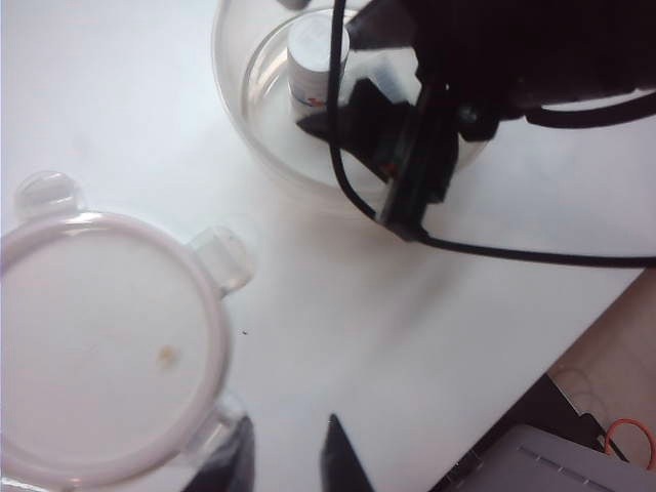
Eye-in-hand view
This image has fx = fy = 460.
<question>How far off is the lid at [104, 350] from whoever took this picture (metres)?</question>
<answer>approximately 0.277 m</answer>
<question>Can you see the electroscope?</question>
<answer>no</answer>
